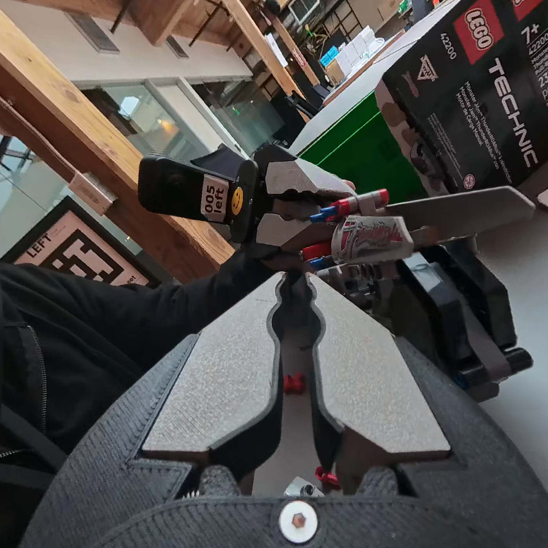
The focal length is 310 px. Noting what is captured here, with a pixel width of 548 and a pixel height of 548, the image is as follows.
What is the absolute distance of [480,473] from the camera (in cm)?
5.4

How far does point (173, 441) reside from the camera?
0.064 meters

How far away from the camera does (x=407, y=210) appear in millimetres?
142

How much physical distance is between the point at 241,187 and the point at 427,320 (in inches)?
9.15

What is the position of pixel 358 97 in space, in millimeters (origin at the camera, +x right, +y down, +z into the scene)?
(236, -470, 891)

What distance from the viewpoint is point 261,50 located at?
15.968 ft

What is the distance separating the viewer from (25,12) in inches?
134.10

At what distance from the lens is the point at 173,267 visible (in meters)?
1.183

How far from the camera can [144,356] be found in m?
0.477

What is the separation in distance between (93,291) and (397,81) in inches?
18.08

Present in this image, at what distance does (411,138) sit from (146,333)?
1.368 feet

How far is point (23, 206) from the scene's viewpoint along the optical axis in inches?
111.24

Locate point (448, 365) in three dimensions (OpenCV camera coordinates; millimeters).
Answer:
(60, 32, 100)

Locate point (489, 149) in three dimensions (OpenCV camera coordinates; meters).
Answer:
(0.170, -0.096, 0.245)

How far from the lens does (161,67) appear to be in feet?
16.423

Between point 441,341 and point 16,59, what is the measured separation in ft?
4.229

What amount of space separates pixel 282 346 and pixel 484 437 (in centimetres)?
28.2

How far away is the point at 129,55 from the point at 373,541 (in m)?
5.535
